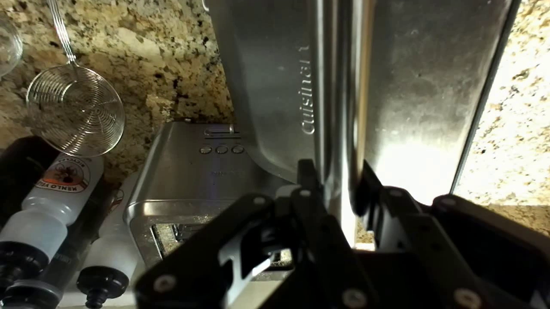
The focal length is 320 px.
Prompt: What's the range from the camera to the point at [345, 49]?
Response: Roughly 11.2 centimetres.

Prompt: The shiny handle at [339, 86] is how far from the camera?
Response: Roughly 11.9 centimetres.

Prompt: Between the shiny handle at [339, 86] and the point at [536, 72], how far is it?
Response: Roughly 55.7 centimetres.

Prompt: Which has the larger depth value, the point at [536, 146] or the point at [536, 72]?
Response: The point at [536, 146].

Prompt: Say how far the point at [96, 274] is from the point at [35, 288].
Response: Roughly 7.6 centimetres.

